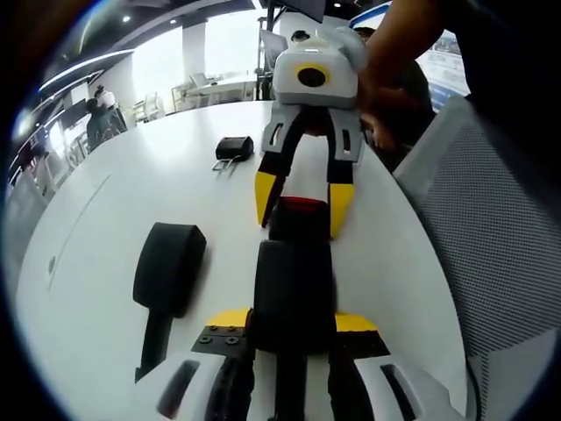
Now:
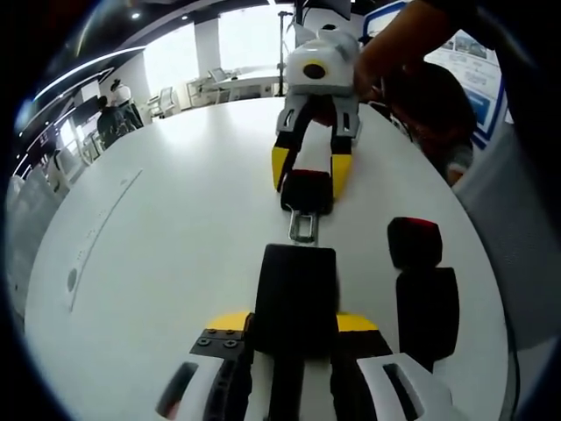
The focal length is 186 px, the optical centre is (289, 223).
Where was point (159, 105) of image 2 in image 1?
[143, 110]
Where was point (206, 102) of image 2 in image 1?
[190, 106]
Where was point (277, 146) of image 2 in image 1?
moved
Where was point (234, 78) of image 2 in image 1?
[214, 83]
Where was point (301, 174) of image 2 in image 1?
moved
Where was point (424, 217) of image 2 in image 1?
hidden
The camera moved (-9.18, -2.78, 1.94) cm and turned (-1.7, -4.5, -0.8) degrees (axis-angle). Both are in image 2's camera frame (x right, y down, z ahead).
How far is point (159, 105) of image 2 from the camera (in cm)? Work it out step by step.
In image 1: (143, 110)
Lens distortion: too large to triangulate
Estimated depth ≈ 242.6 cm
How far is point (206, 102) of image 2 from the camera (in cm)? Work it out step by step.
In image 1: (190, 106)
Lens distortion: too large to triangulate
Estimated depth ≈ 321.6 cm
